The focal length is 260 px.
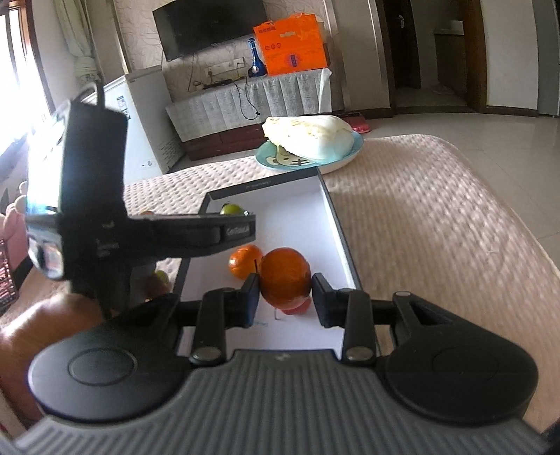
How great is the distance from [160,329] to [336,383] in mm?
49

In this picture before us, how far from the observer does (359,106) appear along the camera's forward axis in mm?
1946

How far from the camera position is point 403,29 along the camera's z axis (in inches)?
89.91

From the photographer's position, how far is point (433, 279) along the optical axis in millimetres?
224

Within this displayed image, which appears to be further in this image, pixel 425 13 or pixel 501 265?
pixel 425 13

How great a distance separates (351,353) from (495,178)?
5.248 feet

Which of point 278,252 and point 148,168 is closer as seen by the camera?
point 278,252

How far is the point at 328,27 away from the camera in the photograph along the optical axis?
5.156 feet

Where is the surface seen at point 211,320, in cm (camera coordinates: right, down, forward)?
(-2.2, 3.2, 7.2)

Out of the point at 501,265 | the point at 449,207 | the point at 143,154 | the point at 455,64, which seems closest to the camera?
the point at 501,265

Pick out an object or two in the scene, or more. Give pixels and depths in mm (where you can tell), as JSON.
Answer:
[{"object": "green tomato", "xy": [231, 208]}, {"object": "small red fruit", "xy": [297, 310]}, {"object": "orange", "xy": [285, 278], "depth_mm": 134}]

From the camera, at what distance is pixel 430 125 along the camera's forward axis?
5.757 ft

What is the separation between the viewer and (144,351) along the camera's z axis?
0.169 feet

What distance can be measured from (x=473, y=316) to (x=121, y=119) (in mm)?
296

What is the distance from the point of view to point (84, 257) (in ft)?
0.306

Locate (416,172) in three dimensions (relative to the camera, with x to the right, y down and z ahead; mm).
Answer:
(215, -70, 380)

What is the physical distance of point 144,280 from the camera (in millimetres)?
142

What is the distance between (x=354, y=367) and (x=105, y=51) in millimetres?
2926
